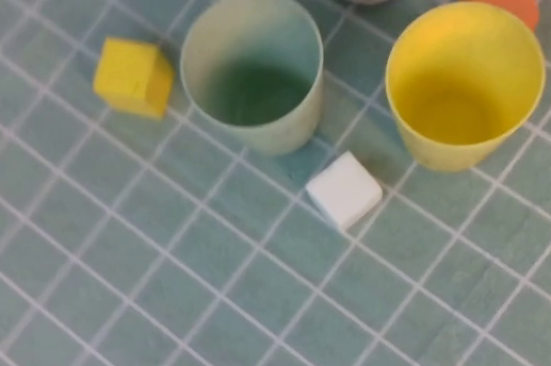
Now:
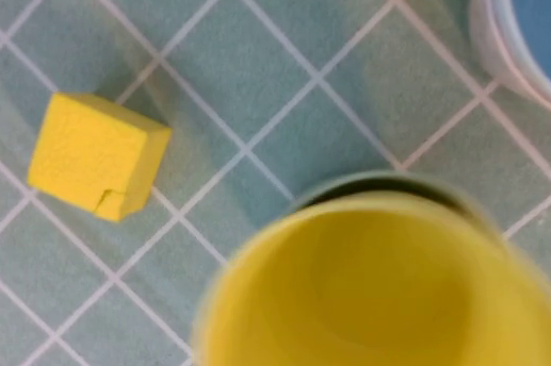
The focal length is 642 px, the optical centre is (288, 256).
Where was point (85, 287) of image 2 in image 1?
[129, 182]
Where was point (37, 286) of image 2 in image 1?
[98, 188]
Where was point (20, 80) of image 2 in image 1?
[84, 63]
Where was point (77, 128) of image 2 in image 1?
[119, 52]
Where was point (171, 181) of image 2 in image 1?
[178, 102]
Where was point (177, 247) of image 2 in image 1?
[186, 143]
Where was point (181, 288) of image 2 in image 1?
[191, 169]
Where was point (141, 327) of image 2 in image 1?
[167, 201]
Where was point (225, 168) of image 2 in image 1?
hidden
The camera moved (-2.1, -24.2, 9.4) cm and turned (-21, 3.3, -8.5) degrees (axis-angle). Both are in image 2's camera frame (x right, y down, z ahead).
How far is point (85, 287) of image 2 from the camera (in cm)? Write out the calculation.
In image 1: (129, 182)
Lens distortion: small
Without the rotation = (129, 182) rotated by (21, -3.3, 8.5) degrees = (99, -113)
Parallax in y = -113 - 287 = -400 px
Pixels from centre = -113 - 256 = -369 px
Depth = (focal length * move down - pixels from centre * move ahead) / parallax = (642 * (-24.2) - (-369) * 9.4) / (-400) = (-15536.4 - (-3468.6)) / (-400) = -12067.8 / (-400) = 30.2 cm
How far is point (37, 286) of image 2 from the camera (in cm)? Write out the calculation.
In image 1: (98, 188)
Lens distortion: small
Without the rotation = (98, 188) rotated by (21, -3.3, 8.5) degrees = (63, -112)
Parallax in y = -112 - 286 = -398 px
Pixels from centre = -112 - 256 = -368 px
Depth = (focal length * move down - pixels from centre * move ahead) / parallax = (642 * (-24.2) - (-368) * 9.4) / (-398) = (-15536.4 - (-3459.2)) / (-398) = -12077.2 / (-398) = 30.3 cm
